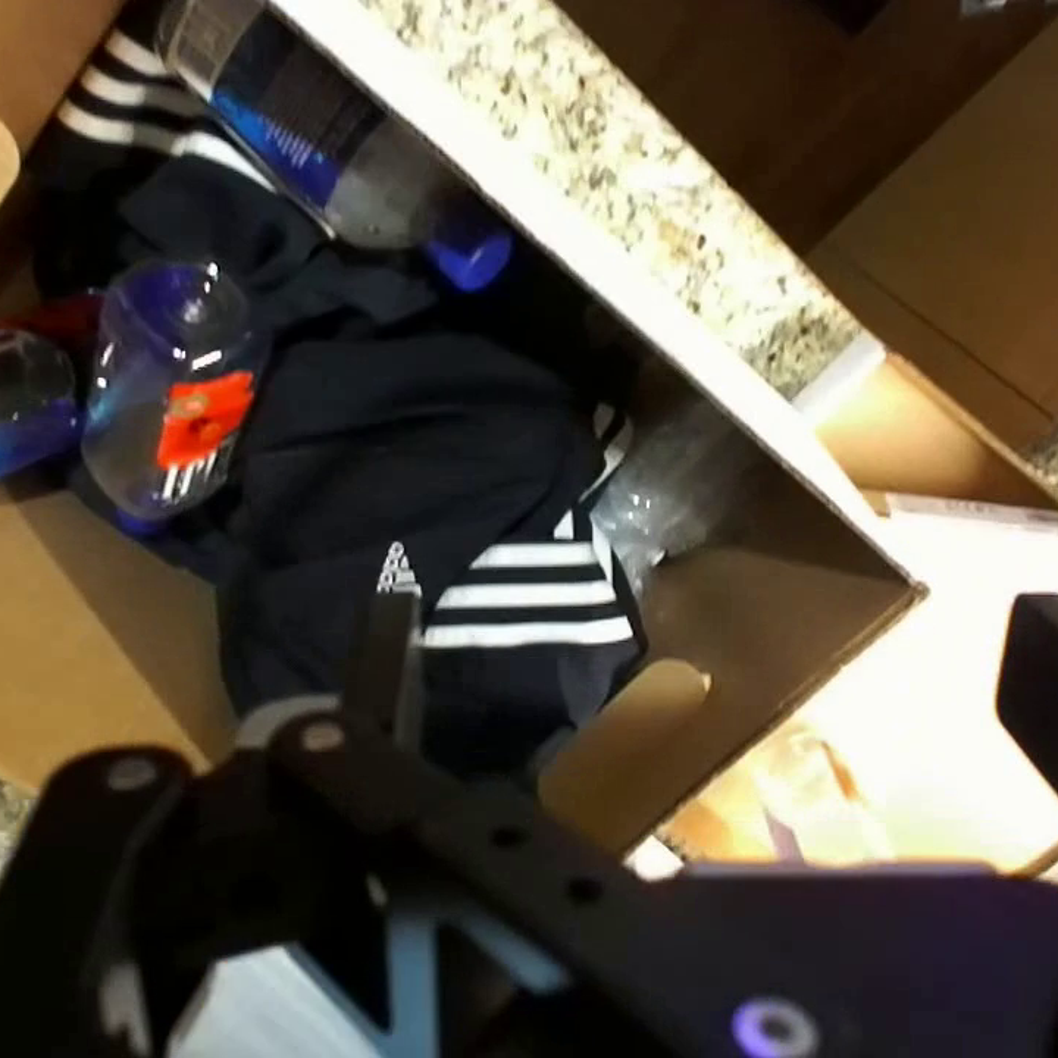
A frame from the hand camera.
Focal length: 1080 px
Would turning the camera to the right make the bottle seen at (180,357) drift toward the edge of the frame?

yes

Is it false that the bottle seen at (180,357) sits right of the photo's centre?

yes

